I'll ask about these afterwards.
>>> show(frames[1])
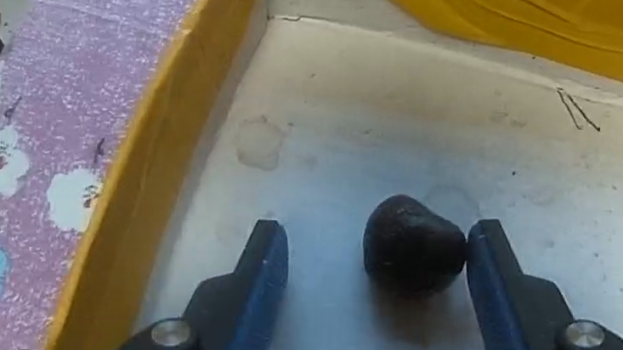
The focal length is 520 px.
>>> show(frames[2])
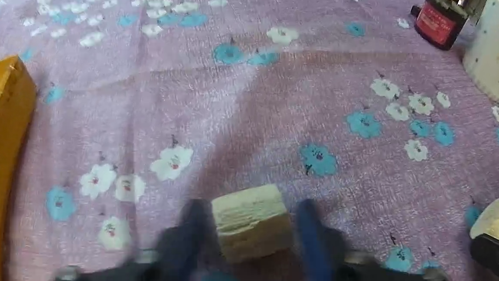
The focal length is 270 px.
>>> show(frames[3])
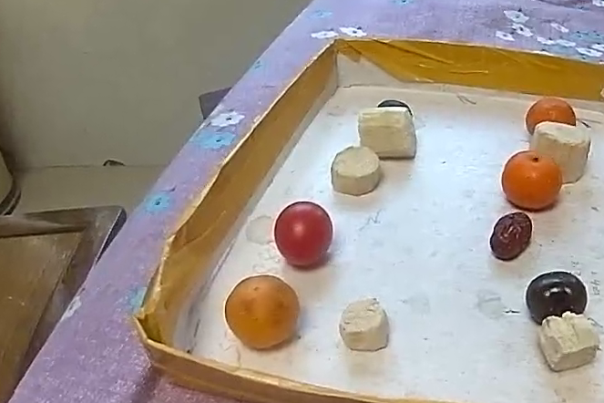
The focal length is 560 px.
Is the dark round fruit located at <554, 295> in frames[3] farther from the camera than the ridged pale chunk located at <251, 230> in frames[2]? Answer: yep
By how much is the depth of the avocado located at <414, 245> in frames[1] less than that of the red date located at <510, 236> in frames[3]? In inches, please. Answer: 6.4 inches
